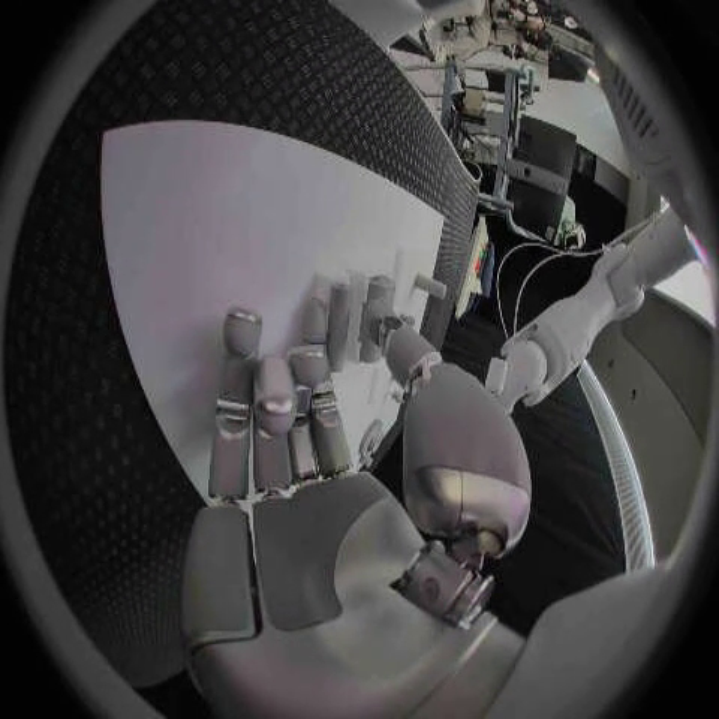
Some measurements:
Q1. the depth at the white task board at x=226, y=225? Round it.
A1. 3 in.

Q2. the depth at the surface at x=345, y=168? Round it.
A2. 4 in.

Q3. the depth at the surface at x=480, y=234? Round it.
A3. 41 in.

Q4. the depth at the surface at x=250, y=241? Round it.
A4. 3 in.

Q5. the depth at the surface at x=237, y=229? Round it.
A5. 3 in.

Q6. the depth at the surface at x=535, y=388? Round it.
A6. 10 in.

